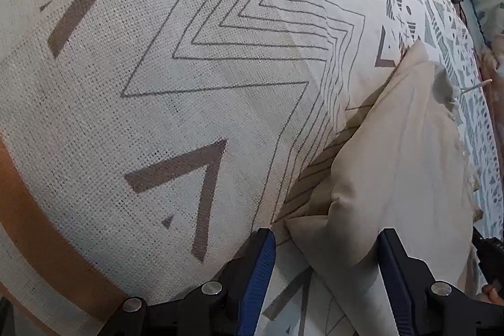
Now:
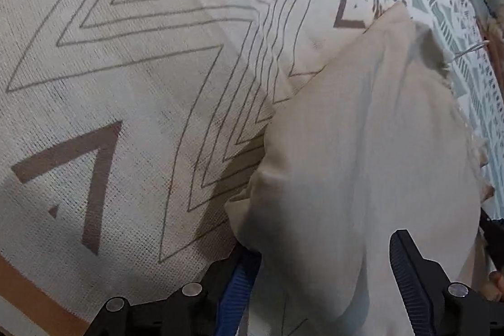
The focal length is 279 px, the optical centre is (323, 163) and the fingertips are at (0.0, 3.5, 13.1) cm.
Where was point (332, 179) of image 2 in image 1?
[377, 203]
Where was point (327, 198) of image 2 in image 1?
[373, 219]
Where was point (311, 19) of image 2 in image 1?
[360, 58]
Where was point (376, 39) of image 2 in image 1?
[408, 81]
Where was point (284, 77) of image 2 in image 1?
[343, 111]
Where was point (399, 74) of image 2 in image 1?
[423, 113]
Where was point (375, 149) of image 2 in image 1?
[402, 178]
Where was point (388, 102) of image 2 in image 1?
[415, 137]
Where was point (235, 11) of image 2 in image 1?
[317, 52]
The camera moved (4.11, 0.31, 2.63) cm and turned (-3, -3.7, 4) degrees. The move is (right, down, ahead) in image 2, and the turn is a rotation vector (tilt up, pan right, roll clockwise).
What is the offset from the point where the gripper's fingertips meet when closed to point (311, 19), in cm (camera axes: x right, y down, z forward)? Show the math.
Match in image 1: (360, 58)
Lens distortion: large, but it has little effect on this depth
With the camera's turn undone = (360, 58) rotated by (3, 3.7, -4) degrees = (371, 37)
Disparity in x = 371 - 311 = 60 px
Pixels from centre = 371 - 323 = 48 px
Depth = (focal length * move right - pixels from centre * move ahead) / disparity = (279 * 4.11 - 48 * 2.63) / 60 = (1146.69 - 126.24) / 60 = 1020.45 / 60 = 17.0 cm
Right of the camera ~ -0.8 cm
Down from the camera ~ -9.7 cm
Offset = (right, down, depth) - fingertips = (-0.8, -9.7, 17.0) - (0.0, 3.5, 13.1) = (-0.8, -13.2, 3.9) cm
Would closing now pinch that exact spot? no
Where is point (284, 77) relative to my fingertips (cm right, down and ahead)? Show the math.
Match in image 1: (343, 111)
Lens distortion: small
With the camera's turn undone = (343, 111) rotated by (3, 3.7, -4) degrees = (357, 93)
Disparity in x = 357 - 284 = 73 px
Pixels from centre = 357 - 323 = 34 px
Depth = (focal length * move right - pixels from centre * move ahead) / disparity = (279 * 4.11 - 34 * 2.63) / 73 = (1146.69 - 89.42) / 73 = 1057.27 / 73 = 14.5 cm
Right of the camera = (x - centre x) * depth / focal length = (284 - 323) * 14.5 / 279 = -2.0 cm
Down from the camera = (y - centre y) * depth / focal length = (77 - 163) * 14.5 / 279 = -4.5 cm
Offset = (right, down, depth) - fingertips = (-2.0, -4.5, 14.5) - (0.0, 3.5, 13.1) = (-2.0, -8.0, 1.4) cm
Would closing now pinch that exact spot? no
